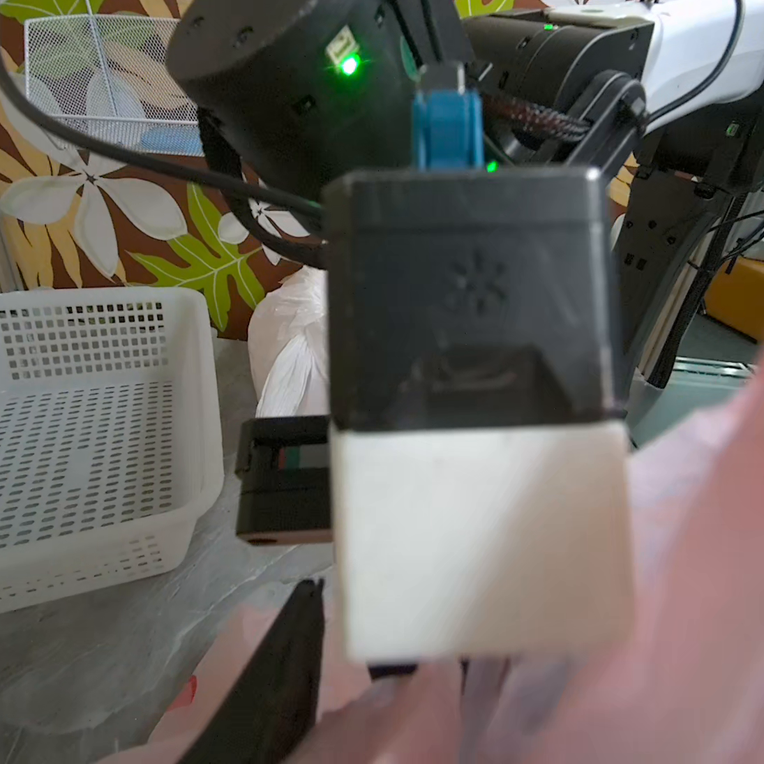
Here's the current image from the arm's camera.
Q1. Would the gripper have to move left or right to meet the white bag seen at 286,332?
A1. Left

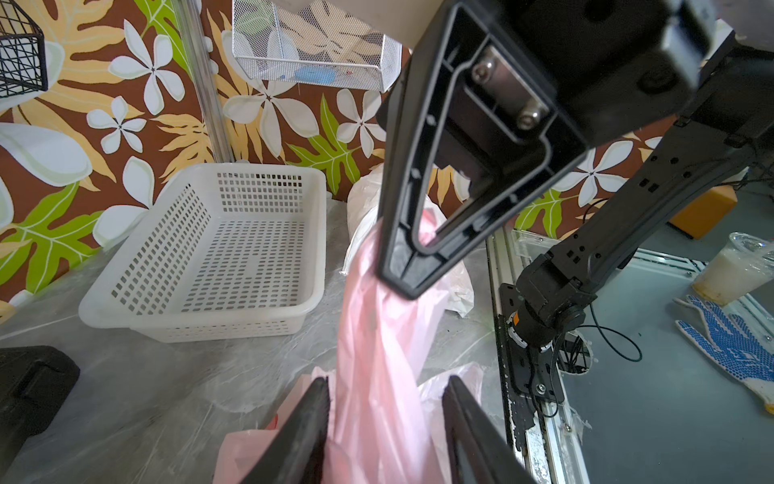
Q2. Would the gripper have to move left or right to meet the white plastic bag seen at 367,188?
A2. Left

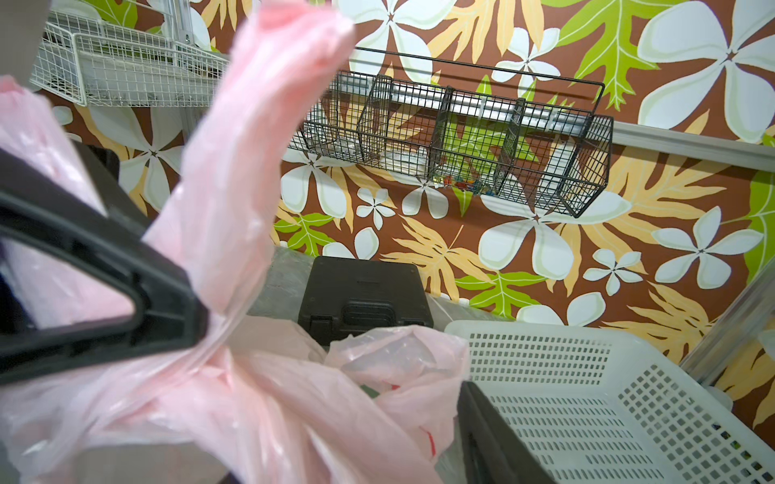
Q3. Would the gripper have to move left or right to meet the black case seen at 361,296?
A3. Left

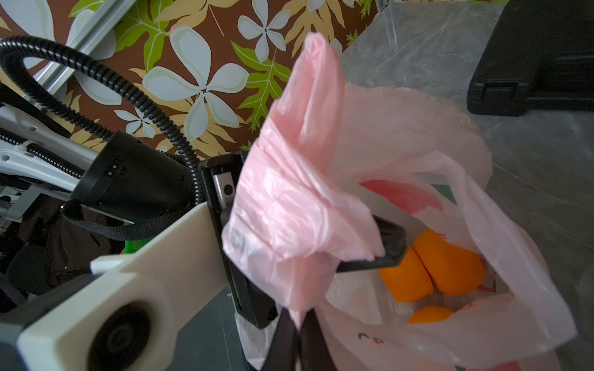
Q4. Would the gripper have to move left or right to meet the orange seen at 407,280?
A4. Right

